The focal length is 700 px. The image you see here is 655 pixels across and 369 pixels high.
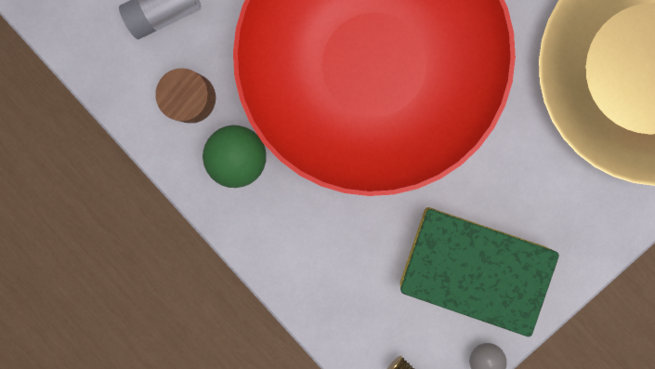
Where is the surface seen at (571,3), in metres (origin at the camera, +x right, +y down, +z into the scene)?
(0.163, -0.121, 0.459)

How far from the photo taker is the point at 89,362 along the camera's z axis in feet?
4.294

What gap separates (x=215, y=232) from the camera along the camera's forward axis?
1.641ft

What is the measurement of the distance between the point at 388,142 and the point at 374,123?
1.7 cm

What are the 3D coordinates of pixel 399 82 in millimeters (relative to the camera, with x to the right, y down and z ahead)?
(50, -71, 482)

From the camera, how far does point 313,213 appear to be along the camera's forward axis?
49.4 centimetres

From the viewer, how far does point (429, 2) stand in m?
0.475

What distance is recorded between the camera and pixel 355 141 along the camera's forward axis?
1.582 feet

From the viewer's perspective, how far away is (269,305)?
1.633 ft

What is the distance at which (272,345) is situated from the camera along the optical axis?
1.278 m

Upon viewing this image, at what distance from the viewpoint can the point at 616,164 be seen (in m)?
0.458

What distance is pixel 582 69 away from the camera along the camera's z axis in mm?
470

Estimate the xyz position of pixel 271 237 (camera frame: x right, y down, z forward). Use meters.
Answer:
(-0.039, 0.038, 0.497)
